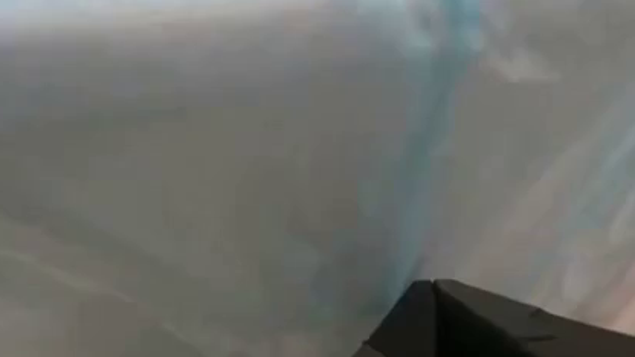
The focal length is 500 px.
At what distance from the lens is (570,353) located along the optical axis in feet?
0.176

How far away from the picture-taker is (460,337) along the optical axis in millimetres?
73

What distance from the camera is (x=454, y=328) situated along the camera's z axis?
7.6cm

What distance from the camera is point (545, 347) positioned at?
0.056 m

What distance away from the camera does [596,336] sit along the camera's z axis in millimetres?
58

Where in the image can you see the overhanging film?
[431, 243]

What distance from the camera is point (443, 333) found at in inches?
3.03
